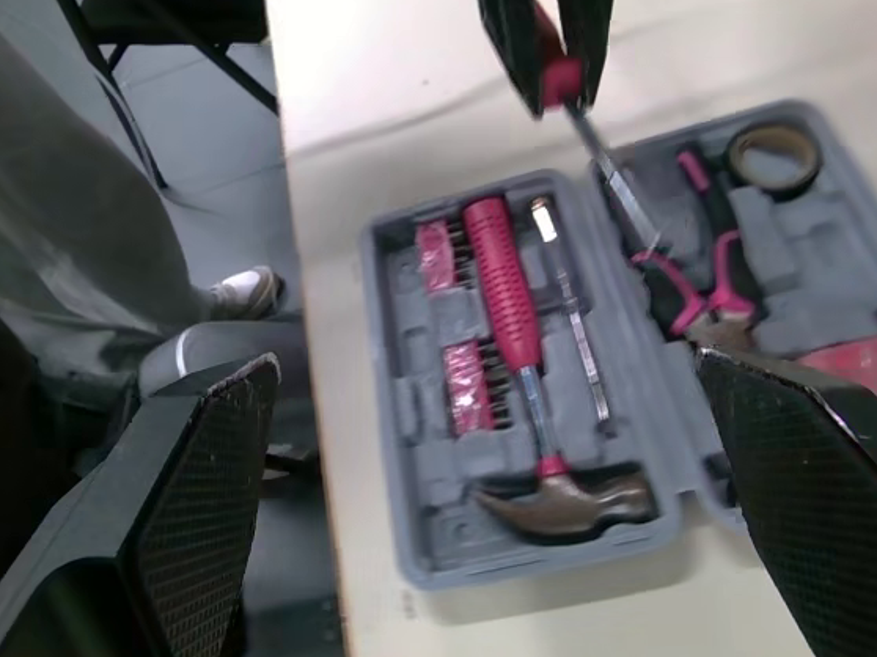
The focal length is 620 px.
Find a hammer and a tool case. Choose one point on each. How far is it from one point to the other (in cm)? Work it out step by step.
Hammer: pixel (565, 510), depth ~ 25.0 cm
Tool case: pixel (840, 275), depth ~ 27.2 cm
Gap across the image ~ 16.0 cm
Depth gap = 27.2 - 25.0 = 2.2 cm
Straight-line distance = sqrt(gap across the image**2 + depth gap**2) = sqrt(16.0**2 + 2.2**2) = 16.2 cm
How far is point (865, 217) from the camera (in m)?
0.279
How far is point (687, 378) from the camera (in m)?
0.265
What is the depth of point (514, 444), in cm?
27.1
